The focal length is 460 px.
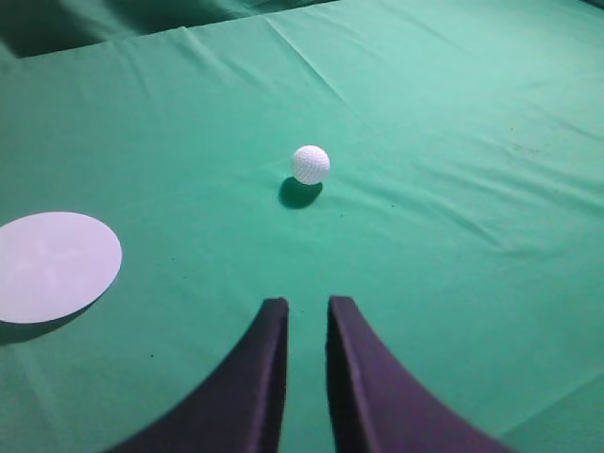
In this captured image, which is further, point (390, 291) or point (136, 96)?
point (136, 96)

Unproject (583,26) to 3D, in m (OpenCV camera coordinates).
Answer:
(0.452, -0.295, 0.751)

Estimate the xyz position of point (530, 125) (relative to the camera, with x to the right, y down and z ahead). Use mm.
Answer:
(272, -101, 557)

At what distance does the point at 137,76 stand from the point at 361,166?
0.332 m

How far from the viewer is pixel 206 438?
0.204 feet

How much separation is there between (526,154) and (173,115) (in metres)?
0.409

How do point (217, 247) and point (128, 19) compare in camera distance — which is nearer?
point (217, 247)

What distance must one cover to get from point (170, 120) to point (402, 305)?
0.347 m

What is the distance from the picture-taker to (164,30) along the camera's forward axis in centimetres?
74.4

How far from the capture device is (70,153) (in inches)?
19.93

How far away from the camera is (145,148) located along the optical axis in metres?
0.514

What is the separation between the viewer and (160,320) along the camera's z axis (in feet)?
1.203

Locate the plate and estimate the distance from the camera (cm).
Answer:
(52, 265), 39.2 cm

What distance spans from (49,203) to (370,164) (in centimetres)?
32.5

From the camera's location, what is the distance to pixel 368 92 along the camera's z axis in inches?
23.79

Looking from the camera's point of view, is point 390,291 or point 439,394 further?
point 390,291

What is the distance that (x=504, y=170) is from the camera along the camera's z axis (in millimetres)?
500

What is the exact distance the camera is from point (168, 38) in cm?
69.6
